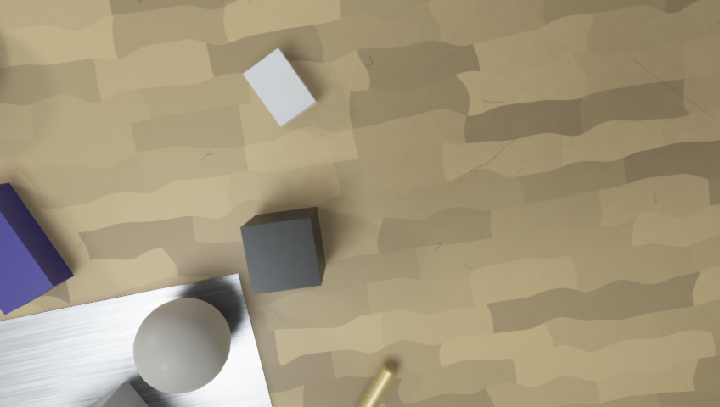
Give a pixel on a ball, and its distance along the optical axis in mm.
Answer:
[182,346], 205 mm

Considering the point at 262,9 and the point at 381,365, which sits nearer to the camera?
the point at 262,9

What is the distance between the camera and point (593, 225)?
0.239 metres

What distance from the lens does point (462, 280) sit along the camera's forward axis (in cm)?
24.3

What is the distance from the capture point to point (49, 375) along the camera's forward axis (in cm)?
25.0

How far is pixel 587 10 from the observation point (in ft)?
0.733

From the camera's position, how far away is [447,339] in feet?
0.814

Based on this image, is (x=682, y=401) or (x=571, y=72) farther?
(x=682, y=401)

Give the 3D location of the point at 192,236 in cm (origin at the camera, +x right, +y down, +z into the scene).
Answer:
(-8.3, 1.6, 24.0)

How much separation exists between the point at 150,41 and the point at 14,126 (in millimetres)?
79

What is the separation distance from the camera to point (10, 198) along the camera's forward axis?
231 millimetres

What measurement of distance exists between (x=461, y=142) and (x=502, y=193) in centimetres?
3.2

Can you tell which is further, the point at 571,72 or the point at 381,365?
the point at 381,365

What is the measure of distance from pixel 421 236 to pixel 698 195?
137 mm

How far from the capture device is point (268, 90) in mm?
218

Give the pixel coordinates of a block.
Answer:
[284,250]

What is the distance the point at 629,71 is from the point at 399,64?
109mm

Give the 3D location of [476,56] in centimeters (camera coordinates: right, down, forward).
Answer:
(5.5, -6.9, 22.7)

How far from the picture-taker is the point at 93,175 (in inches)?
9.28
